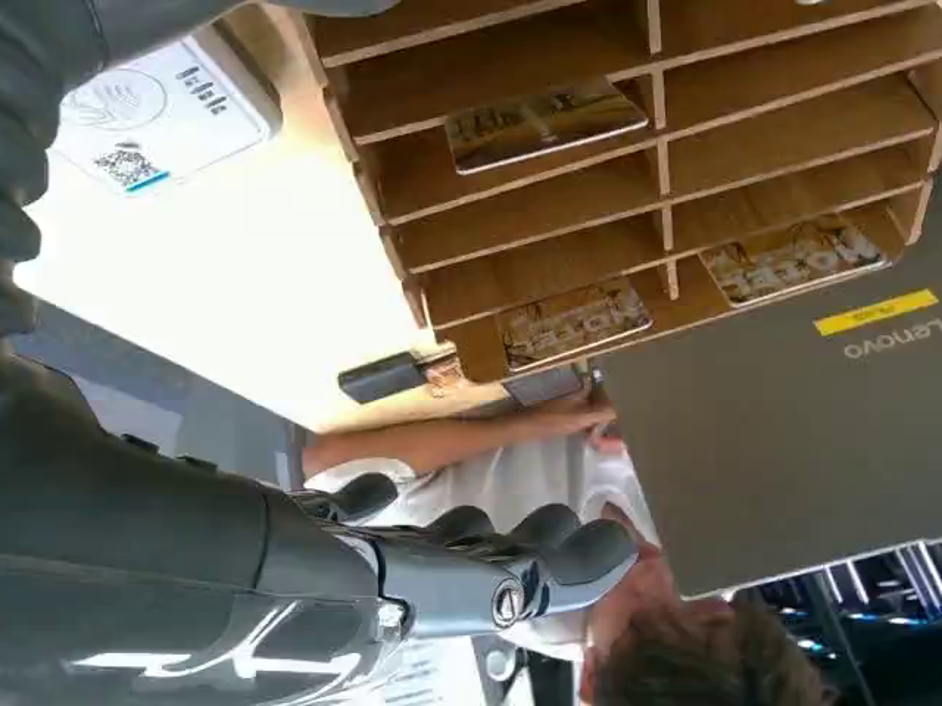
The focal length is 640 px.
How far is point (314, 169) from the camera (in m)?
0.33
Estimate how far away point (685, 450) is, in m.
0.39
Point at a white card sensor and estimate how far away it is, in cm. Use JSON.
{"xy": [161, 112], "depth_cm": 24.8}
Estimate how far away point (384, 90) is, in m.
0.21
